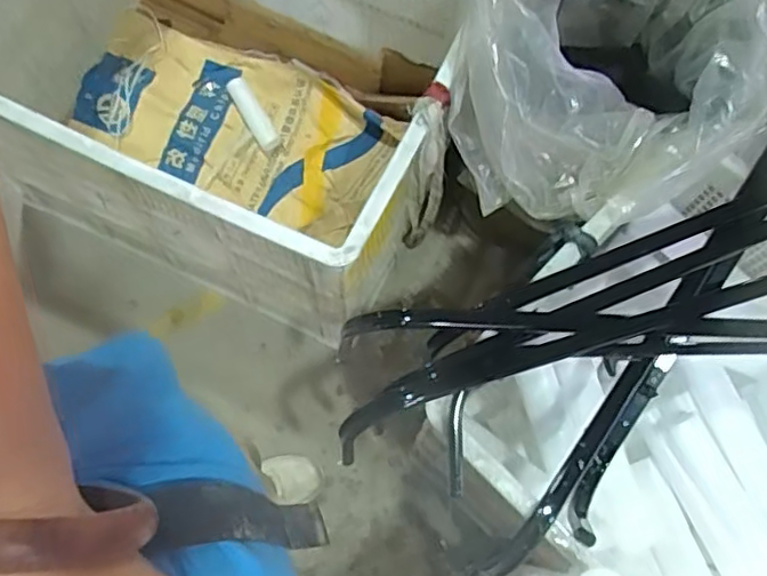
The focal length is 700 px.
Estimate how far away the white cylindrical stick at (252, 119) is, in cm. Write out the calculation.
Endpoints: (231, 79), (273, 149)
Actual size ≈ 17.3 cm
Apparent size = √((273 − 231)² + (149 − 79)²) = 82 px
Distance from the camera = focal length × actual size / apparent size = 700 × 17.3 / 82 = 147.7 cm
